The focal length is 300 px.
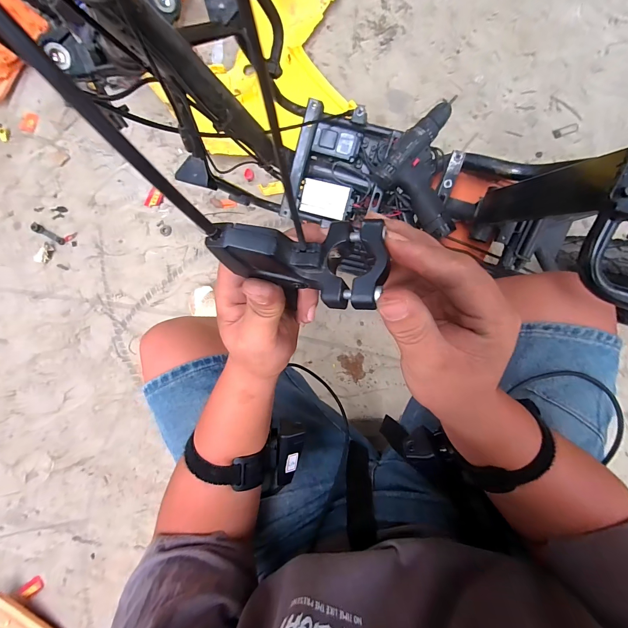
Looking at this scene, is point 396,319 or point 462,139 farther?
point 462,139

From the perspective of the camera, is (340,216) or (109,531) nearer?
(340,216)

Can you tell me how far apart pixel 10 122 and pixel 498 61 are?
5.653 feet

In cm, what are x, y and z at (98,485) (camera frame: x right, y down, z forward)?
(-64.1, 51.2, 89.4)

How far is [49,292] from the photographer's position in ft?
3.371

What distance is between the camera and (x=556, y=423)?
0.336m

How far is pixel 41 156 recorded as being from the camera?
1091 mm

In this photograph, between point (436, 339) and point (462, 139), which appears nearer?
point (436, 339)

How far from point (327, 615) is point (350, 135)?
0.701 metres

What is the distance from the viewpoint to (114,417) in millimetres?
943

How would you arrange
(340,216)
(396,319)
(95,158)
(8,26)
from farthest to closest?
(95,158)
(340,216)
(396,319)
(8,26)

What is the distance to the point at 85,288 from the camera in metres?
1.008

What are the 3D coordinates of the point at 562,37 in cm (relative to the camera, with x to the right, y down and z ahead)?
(76.8, -85.5, 94.3)

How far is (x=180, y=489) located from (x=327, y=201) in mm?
559

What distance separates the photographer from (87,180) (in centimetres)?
105.7

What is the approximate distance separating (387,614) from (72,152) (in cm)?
148.4

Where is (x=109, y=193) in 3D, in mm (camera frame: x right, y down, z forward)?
(-704, -416, 1054)

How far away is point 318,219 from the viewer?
65.9 centimetres

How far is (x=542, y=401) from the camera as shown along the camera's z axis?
0.341m

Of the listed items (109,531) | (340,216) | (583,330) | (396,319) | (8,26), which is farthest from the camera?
(109,531)

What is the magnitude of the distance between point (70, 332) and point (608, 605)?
1266 mm

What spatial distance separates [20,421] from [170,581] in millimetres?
1077

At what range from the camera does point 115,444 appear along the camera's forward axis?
925 millimetres
